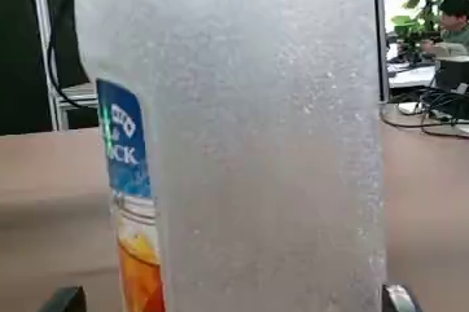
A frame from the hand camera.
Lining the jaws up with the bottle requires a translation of 0.3 cm to the right and 5.6 cm up.
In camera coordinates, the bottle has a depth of 11.6 cm.
